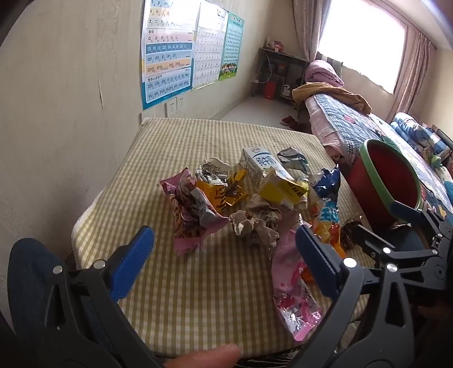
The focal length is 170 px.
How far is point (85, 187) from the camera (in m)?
0.481
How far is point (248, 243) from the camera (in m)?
0.237
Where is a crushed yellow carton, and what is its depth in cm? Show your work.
Location: (276, 188)
Opposite edges: (278, 204), (290, 179)
Apparent span = √((290 − 278)² + (204 − 179)²) = 28 px
Physical span ≈ 3.8 cm
Distance = focal length × physical span / apparent span = 170 × 3.8 / 28 = 23.1 cm
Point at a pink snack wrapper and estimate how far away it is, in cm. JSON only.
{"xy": [184, 244], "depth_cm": 19.1}
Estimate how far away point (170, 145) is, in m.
0.384
